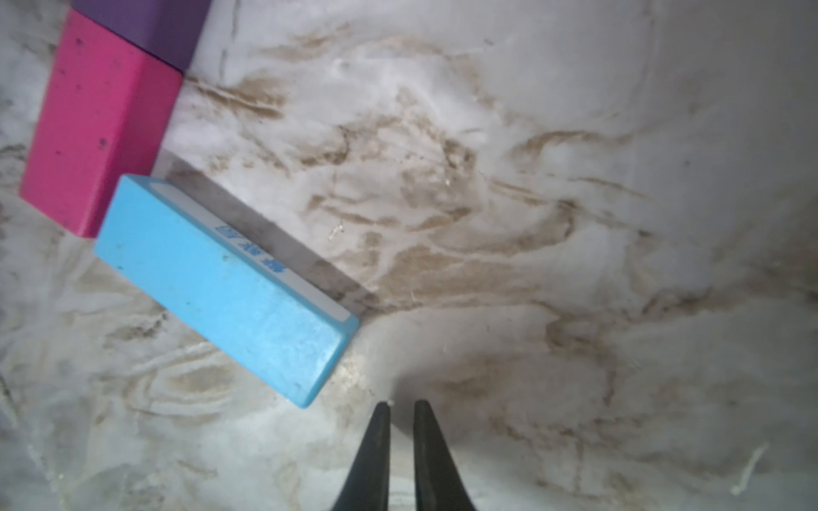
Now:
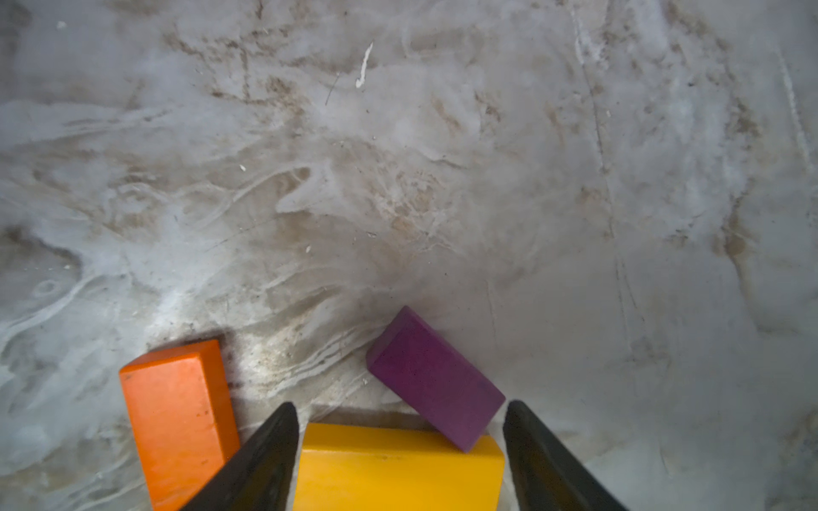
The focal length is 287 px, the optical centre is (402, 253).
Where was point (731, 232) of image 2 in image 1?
out of view
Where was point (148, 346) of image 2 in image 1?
out of view
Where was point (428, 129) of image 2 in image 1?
out of view
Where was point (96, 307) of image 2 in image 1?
out of view
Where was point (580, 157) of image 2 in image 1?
out of view
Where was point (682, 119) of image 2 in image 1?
out of view
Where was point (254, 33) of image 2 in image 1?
[598, 422]
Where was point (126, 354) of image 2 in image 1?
out of view
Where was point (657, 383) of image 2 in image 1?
out of view
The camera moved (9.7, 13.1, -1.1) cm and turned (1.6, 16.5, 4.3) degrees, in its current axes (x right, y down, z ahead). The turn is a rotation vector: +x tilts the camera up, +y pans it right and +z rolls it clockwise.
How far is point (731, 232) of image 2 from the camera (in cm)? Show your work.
Same point in image 1: out of view, so can't triangulate
Estimated depth ≈ 15.8 cm
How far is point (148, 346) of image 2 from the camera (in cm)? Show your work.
Same point in image 1: out of view, so can't triangulate
Estimated depth ≈ 11.7 cm
